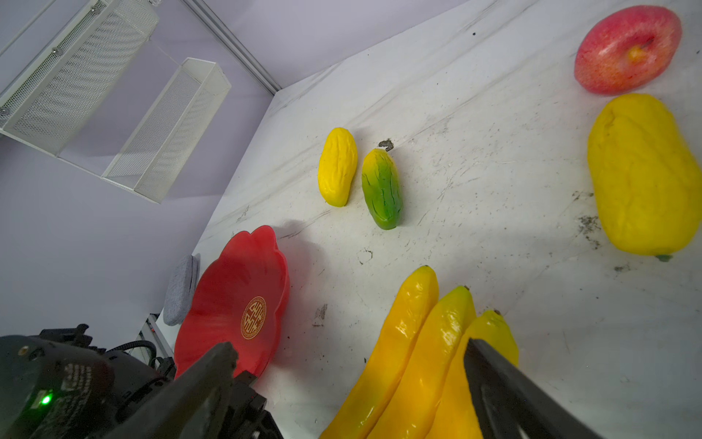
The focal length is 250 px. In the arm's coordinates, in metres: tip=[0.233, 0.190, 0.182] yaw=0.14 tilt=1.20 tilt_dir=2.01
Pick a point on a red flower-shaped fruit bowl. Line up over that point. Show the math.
Red flower-shaped fruit bowl: pixel (231, 297)
Spot straight below the gripper: (447, 374)
Error right in the picture ≈ -0.353 m
Error up in the picture ≈ 0.127 m
Picture right, in the arm's axes = (cos(yaw), sin(yaw)) = (cos(0.14), sin(0.14)) = (0.990, 0.140)
Picture up, in the arm's axes = (-sin(yaw), cos(yaw)) = (-0.140, 0.990)
Move = error right · picture right + error up · picture up = -0.353 · (0.990, 0.140) + 0.127 · (-0.140, 0.990) = (-0.367, 0.076) m
New position = tip + move = (0.233, 0.190) + (-0.367, 0.076) = (-0.134, 0.266) m
Length of the move = √((-0.367)² + 0.076²) = 0.375 m
Lined up before moving (within 0.02 m)? 0.375 ≥ 0.02, so no
